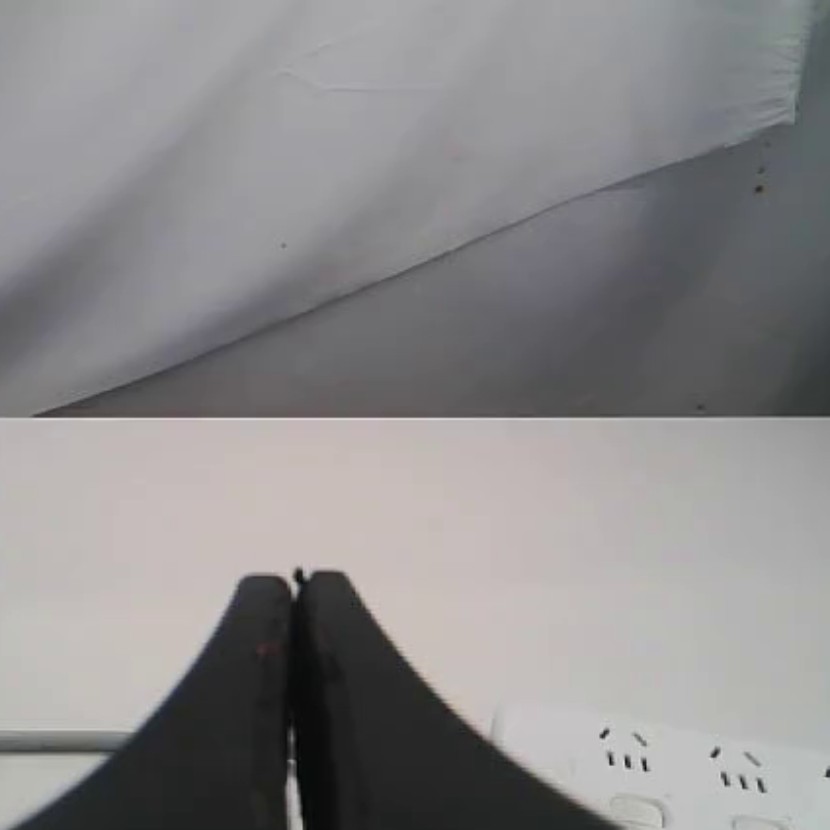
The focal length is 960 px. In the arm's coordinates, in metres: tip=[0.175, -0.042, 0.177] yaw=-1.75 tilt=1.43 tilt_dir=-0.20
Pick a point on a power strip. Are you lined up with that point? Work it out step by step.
Power strip: at (717, 805)
Spot straight below the gripper: below the image
Gap right in the image ≈ 0.174 m
Gap up in the image ≈ 0.151 m
Image right, in the arm's axes = (cos(yaw), sin(yaw)) = (cos(-1.75), sin(-1.75)) = (-0.178, -0.984)
Image up, in the arm's axes = (-sin(yaw), cos(yaw)) = (0.984, -0.178)
Move = gap right * image right + gap up * image up = 0.174 * (-0.178, -0.984) + 0.151 * (0.984, -0.178) = (0.118, -0.198) m
Goal = tip + move = (0.175, -0.042) + (0.118, -0.198) = (0.293, -0.240) m
Length of the move = sqrt(0.118^2 + (-0.198)^2) = 0.230 m
Lined up (within 0.02 m)? 0.230 >= 0.02, so no
